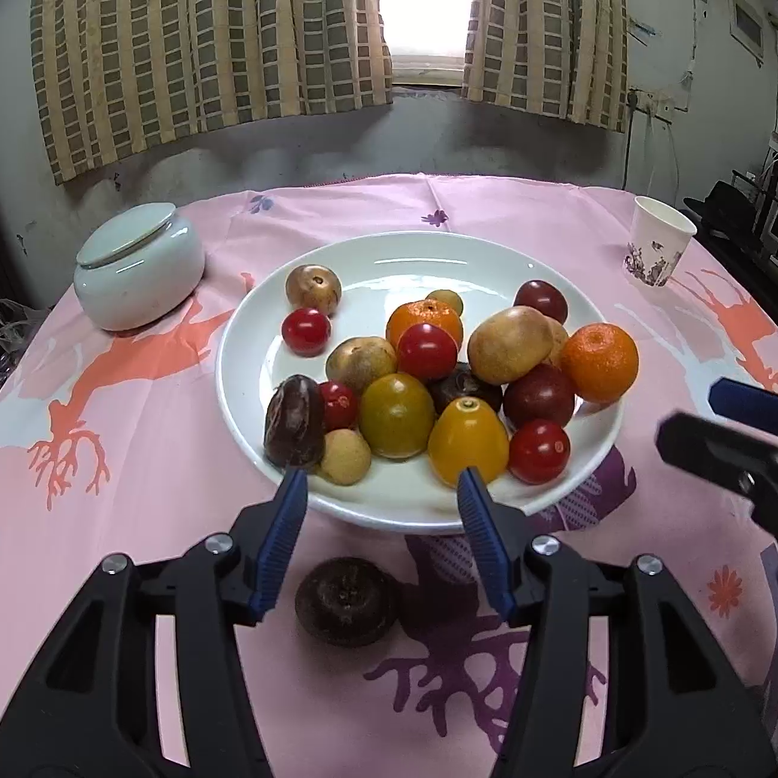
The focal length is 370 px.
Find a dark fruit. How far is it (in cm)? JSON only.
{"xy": [294, 430], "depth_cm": 14.8}
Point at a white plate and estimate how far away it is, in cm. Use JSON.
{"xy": [411, 263], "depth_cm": 29.7}
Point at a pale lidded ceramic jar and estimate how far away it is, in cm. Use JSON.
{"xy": [139, 266], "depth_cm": 24.7}
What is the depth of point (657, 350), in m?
0.24
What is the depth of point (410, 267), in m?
0.30
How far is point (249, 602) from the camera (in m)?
0.06
